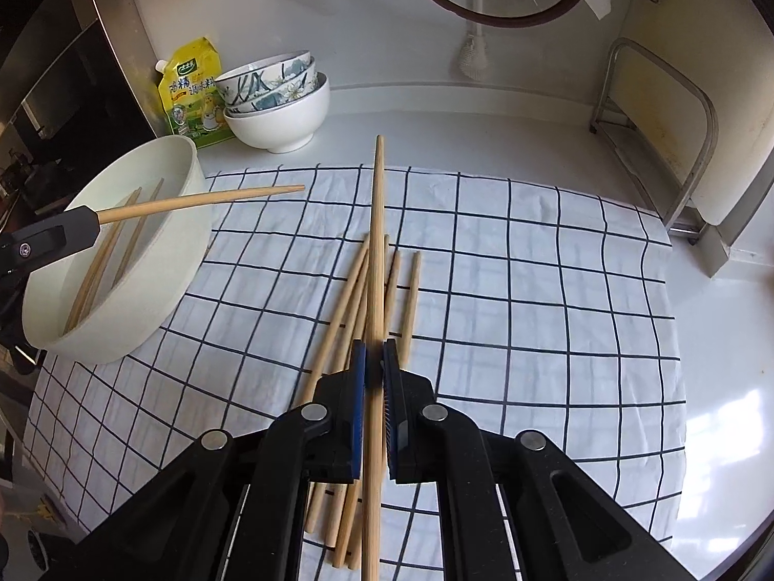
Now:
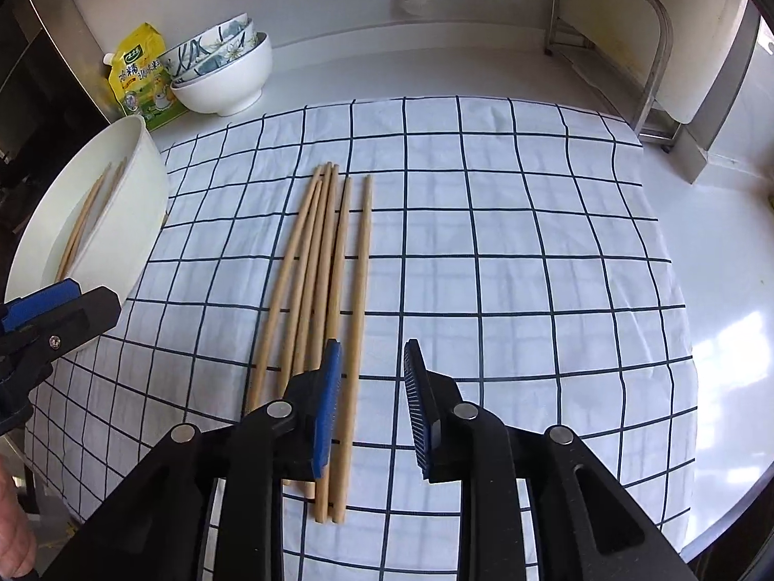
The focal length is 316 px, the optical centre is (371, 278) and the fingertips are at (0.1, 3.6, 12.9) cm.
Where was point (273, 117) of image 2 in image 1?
[327, 169]
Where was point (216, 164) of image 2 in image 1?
[264, 207]
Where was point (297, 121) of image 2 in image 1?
[351, 179]
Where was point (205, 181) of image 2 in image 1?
[250, 222]
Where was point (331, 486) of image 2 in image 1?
[352, 537]
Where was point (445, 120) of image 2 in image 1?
[496, 203]
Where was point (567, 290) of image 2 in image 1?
[584, 386]
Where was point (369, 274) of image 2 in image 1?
[410, 354]
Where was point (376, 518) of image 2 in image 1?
[387, 568]
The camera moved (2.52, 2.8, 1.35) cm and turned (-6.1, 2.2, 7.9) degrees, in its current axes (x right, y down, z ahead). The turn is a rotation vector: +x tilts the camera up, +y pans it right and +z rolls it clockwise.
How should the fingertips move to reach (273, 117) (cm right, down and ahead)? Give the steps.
Same point in image 1: (327, 169)
Lens distortion: too large to triangulate
Depth ≈ 27.5 cm
Right of the camera ≈ -9.8 cm
Down from the camera ≈ -16.1 cm
From the fingertips = (right, down, depth) - fingertips = (-9.8, -16.1, 27.5) - (0.1, 3.6, 12.9) = (-9.9, -19.7, 14.6) cm
Would closing now pinch that exact spot? no
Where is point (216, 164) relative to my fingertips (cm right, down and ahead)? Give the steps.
Same point in image 1: (264, 207)
Lens distortion: too large to triangulate
Depth ≈ 28.0 cm
Right of the camera ≈ -15.9 cm
Down from the camera ≈ -11.6 cm
From the fingertips = (right, down, depth) - fingertips = (-15.9, -11.6, 28.0) - (0.1, 3.6, 12.9) = (-16.0, -15.2, 15.1) cm
Would closing now pinch that exact spot? no
